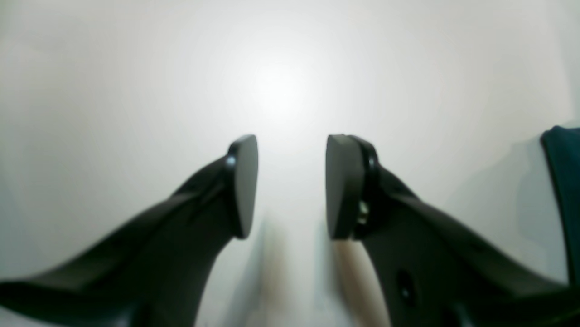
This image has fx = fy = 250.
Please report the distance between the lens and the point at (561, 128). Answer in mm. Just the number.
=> 153
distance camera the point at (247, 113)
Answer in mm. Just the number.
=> 186
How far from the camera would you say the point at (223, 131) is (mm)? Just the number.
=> 184
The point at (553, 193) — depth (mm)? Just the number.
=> 157
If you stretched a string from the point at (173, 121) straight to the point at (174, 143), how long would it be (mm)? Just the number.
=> 18
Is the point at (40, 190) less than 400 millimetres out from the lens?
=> Yes
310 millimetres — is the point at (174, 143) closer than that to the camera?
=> Yes
